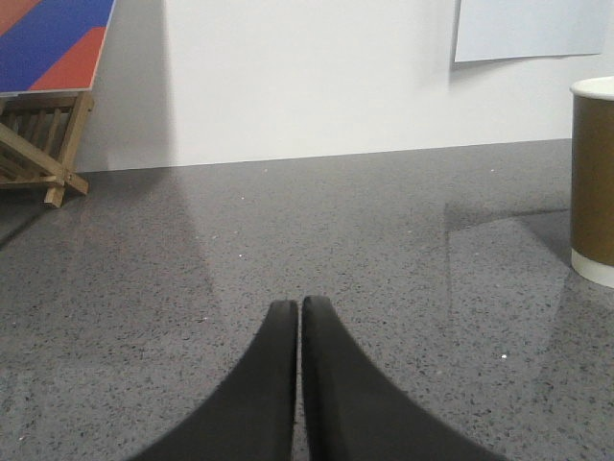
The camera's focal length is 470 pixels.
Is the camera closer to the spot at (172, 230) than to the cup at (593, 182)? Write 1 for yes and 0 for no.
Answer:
0
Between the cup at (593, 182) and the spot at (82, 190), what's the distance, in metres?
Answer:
about 0.523 metres
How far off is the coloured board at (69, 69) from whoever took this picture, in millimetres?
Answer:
about 454 millimetres
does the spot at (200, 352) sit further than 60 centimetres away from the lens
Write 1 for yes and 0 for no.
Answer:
0
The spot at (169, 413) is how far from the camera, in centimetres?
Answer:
about 23.8 centimetres
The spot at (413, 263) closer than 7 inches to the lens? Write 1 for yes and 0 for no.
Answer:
0
